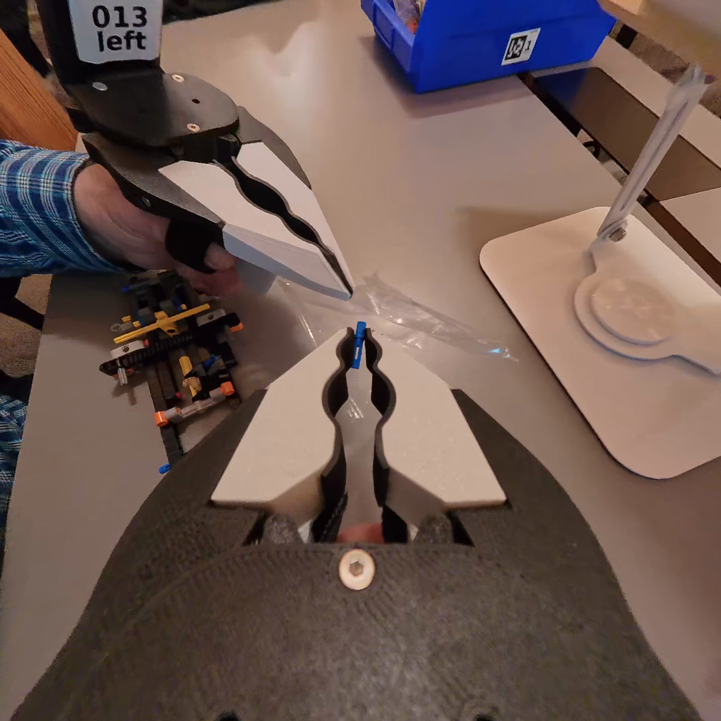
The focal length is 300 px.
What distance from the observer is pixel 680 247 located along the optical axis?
0.284 meters

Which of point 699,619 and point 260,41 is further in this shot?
point 260,41

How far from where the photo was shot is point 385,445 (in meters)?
0.076

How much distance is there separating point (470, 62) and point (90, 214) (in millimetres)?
463

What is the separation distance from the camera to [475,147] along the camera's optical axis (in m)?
0.354

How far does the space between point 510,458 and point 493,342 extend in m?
0.195

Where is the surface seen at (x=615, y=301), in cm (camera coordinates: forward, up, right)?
(24.8, 4.8, 20.9)

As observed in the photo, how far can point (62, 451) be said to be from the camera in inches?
8.72

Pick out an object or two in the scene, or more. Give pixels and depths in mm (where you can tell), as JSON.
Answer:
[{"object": "crumpled clear plastic bag", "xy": [413, 316]}, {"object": "half-built lego model", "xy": [175, 359], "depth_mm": 250}, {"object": "grey table", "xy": [390, 163], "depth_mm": 346}, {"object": "small blue pin", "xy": [358, 345]}]

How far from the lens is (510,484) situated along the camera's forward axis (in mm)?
67

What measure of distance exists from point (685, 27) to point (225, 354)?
312 mm

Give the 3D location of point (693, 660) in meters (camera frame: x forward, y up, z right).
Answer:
(0.165, -0.164, 0.182)

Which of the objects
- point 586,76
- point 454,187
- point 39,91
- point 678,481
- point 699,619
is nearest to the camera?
point 699,619

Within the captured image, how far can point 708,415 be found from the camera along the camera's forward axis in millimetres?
216

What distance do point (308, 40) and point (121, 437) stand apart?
621mm

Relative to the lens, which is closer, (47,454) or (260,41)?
(47,454)

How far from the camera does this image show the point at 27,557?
0.194 meters

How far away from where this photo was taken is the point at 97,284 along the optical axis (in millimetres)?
286
